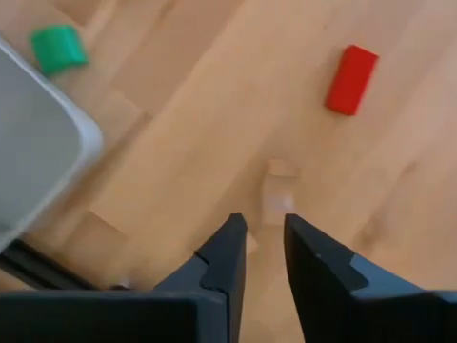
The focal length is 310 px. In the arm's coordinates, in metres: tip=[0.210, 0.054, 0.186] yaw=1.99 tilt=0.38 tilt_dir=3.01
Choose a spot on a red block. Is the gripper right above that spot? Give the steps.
Red block: at (357, 63)
Going straight down, the gripper lands at: (202, 190)
Gap right in the image ≈ 0.149 m
Gap up in the image ≈ 0.123 m
Image right, in the arm's axes = (cos(yaw), sin(yaw)) = (cos(1.99), sin(1.99)) = (-0.407, 0.913)
Image up, in the arm's axes = (-sin(yaw), cos(yaw)) = (-0.913, -0.407)
Move = gap right × image right + gap up × image up = 0.149 × (-0.407, 0.913) + 0.123 × (-0.913, -0.407) = (-0.173, 0.086) m
Target = tip + move = (0.210, 0.054) + (-0.173, 0.086) = (0.037, 0.140) m
Distance to move = √((-0.173)² + 0.086²) = 0.193 m
Lined up (within 0.02 m)? 0.193 ≥ 0.02, so no
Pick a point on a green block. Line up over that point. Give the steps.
Green block: at (59, 50)
Going straight down, the gripper lands at: (202, 190)
Gap right in the image ≈ -0.119 m
Gap up in the image ≈ 0.118 m
Image right, in the arm's axes = (cos(yaw), sin(yaw)) = (cos(1.99), sin(1.99)) = (-0.407, 0.913)
Image up, in the arm's axes = (-sin(yaw), cos(yaw)) = (-0.913, -0.407)
Move = gap right × image right + gap up × image up = -0.119 × (-0.407, 0.913) + 0.118 × (-0.913, -0.407) = (-0.059, -0.157) m
Target = tip + move = (0.210, 0.054) + (-0.059, -0.157) = (0.151, -0.103) m
Distance to move = √((-0.059)² + (-0.157)²) = 0.168 m
Lined up already (within 0.02 m)? 0.168 ≥ 0.02, so no
